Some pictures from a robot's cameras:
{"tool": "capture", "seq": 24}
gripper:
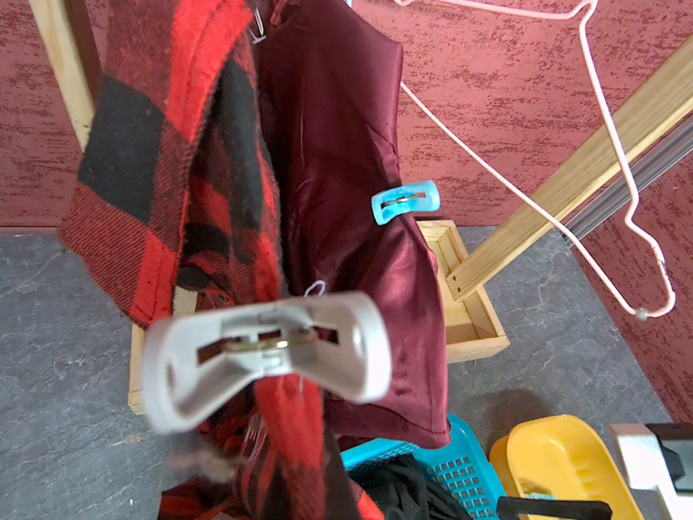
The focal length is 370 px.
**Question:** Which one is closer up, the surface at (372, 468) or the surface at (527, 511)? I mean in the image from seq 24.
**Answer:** The surface at (527, 511)

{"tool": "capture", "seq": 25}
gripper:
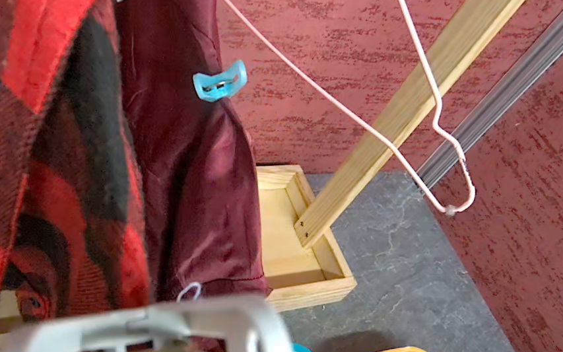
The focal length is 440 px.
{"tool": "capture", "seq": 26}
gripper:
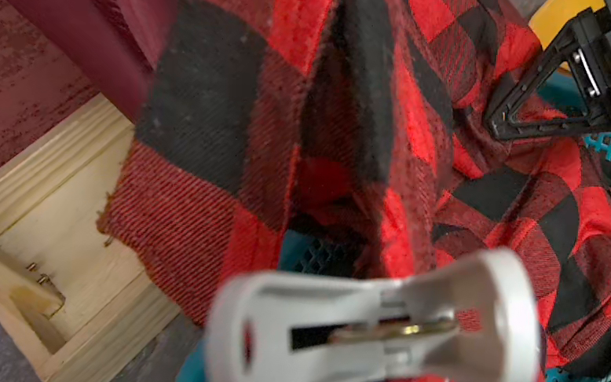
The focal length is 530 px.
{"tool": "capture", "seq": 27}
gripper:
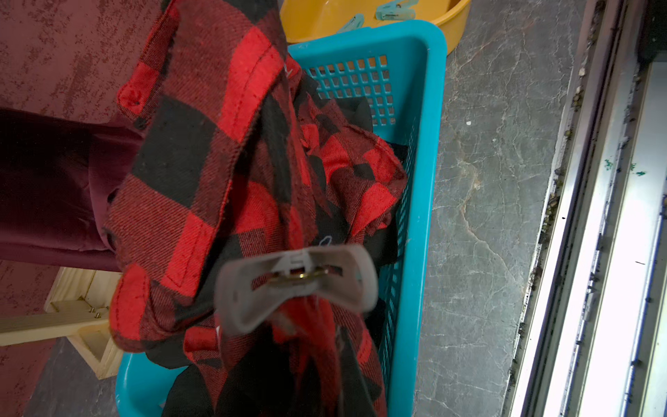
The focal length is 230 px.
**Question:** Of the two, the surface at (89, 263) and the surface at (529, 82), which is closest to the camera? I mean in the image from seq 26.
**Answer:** The surface at (529, 82)

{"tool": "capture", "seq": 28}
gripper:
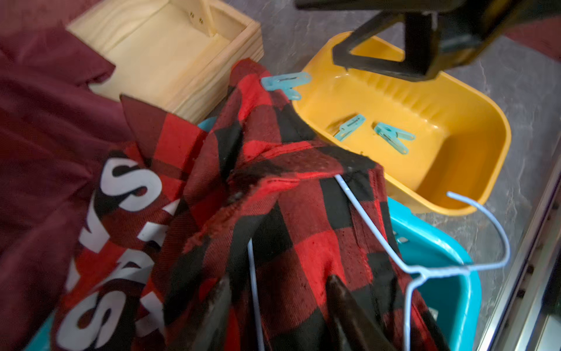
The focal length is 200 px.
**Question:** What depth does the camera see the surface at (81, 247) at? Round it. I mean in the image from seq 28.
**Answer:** Roughly 11 centimeters

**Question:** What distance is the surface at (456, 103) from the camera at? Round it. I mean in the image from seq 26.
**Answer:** Roughly 31 centimeters

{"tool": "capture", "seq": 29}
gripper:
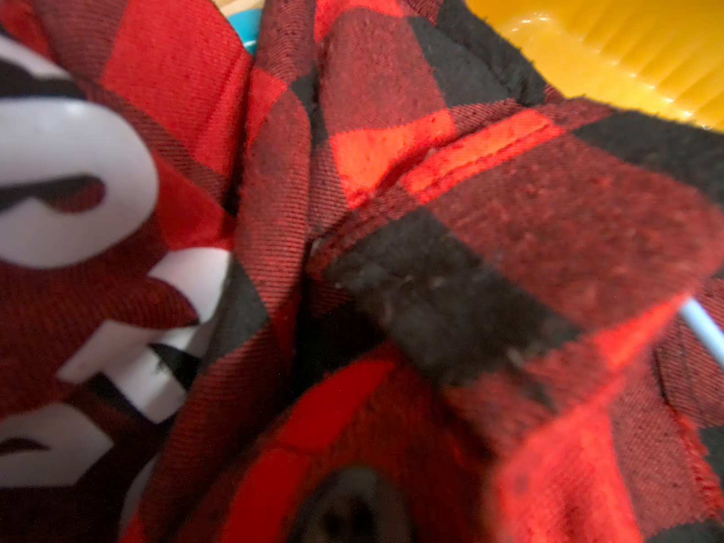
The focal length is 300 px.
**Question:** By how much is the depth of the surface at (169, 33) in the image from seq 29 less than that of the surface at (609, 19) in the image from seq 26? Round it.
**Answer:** 18 centimeters

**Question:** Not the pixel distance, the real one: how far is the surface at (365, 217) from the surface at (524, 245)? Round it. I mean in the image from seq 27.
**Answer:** Roughly 16 centimeters

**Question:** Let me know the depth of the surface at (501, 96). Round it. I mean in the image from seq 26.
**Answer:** Roughly 30 centimeters

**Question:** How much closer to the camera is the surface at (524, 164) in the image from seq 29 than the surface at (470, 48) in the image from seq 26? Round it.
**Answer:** 23 centimeters

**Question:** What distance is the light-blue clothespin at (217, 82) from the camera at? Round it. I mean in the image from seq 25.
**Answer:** Roughly 26 centimeters

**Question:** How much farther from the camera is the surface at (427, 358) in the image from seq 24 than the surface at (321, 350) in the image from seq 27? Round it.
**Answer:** 12 centimeters

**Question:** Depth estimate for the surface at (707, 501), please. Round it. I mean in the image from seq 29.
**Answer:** Roughly 8 centimeters

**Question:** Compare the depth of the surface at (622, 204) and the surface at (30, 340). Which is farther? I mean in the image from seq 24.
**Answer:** The surface at (622, 204)

